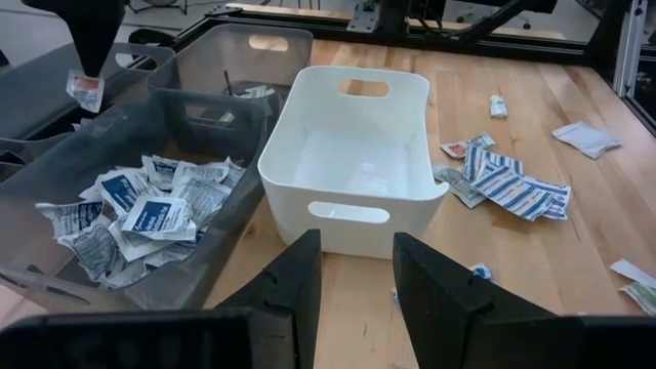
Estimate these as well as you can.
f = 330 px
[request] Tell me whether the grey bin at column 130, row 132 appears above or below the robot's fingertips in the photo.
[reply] The grey bin at column 130, row 132 appears above the robot's fingertips in the photo.
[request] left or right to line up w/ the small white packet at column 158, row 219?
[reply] I'm going with left.
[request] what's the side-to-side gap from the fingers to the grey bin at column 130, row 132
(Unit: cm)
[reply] 20.3 cm left.
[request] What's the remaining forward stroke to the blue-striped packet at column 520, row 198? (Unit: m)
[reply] That'd be 0.204 m.
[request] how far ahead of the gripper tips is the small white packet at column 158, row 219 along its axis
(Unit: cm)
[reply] It's 12.9 cm.
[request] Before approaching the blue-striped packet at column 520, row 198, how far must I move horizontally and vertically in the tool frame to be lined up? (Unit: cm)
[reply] You'd move 17.5 cm right and 6.5 cm down.
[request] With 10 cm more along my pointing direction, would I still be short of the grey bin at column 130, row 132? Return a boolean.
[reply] true
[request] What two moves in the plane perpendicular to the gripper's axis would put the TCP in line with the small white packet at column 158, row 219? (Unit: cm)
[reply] Shift 14.1 cm left and 5.3 cm down.
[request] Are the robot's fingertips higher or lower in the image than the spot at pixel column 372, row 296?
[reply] In the image, the robot's fingertips appear higher than the spot at pixel column 372, row 296.
